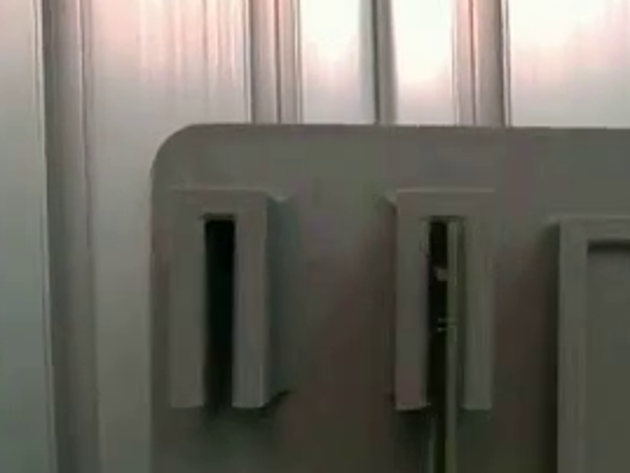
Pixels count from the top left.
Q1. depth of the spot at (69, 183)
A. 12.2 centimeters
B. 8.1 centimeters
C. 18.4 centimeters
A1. C. 18.4 centimeters

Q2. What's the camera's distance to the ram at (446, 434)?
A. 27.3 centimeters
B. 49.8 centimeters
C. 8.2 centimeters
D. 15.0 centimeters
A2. D. 15.0 centimeters

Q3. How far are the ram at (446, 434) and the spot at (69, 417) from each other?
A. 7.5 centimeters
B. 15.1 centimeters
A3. A. 7.5 centimeters

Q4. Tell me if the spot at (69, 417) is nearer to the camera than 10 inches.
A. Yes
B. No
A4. A. Yes

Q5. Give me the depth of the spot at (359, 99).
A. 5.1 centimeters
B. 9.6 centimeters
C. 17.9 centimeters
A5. C. 17.9 centimeters

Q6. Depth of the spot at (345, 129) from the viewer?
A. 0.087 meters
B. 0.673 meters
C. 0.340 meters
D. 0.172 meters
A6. D. 0.172 meters

